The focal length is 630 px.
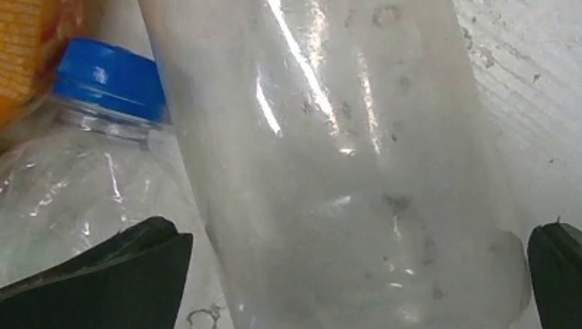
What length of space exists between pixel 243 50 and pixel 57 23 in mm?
73

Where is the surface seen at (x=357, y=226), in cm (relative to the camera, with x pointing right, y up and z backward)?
(1.5, -1.3, -13.6)

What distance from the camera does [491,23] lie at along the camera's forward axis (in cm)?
17.8

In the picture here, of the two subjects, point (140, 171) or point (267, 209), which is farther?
point (140, 171)

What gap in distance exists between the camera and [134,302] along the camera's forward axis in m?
0.122

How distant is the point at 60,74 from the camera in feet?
0.597

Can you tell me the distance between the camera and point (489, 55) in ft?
0.587

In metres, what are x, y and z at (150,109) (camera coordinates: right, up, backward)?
(-0.039, 0.016, -0.185)

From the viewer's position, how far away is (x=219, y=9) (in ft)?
0.446

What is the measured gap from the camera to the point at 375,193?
13.5 cm

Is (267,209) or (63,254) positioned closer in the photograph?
(267,209)

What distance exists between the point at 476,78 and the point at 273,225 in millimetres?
81

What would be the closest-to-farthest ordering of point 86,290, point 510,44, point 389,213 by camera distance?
point 86,290
point 389,213
point 510,44

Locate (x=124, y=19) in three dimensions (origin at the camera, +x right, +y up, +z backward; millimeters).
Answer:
(-51, 46, -204)

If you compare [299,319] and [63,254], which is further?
[63,254]

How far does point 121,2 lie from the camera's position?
0.204 m

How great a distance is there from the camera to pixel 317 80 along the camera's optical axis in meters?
0.133

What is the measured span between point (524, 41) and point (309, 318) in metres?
0.101

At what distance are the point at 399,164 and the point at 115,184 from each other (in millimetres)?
101

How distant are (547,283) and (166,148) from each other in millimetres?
123

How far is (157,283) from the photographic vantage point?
13.5cm

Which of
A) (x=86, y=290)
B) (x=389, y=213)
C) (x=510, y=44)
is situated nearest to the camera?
(x=86, y=290)

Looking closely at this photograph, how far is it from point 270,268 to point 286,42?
0.163 feet
